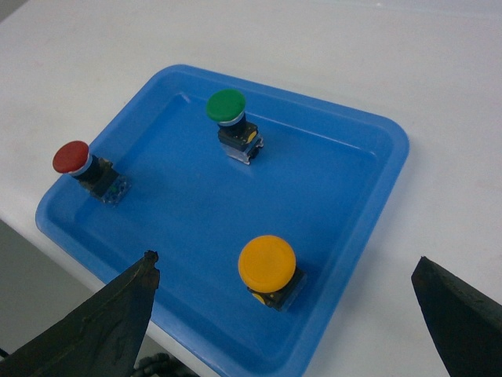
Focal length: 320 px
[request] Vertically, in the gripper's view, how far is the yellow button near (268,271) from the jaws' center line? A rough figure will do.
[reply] 8cm down
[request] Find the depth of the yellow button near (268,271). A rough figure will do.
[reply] 21cm
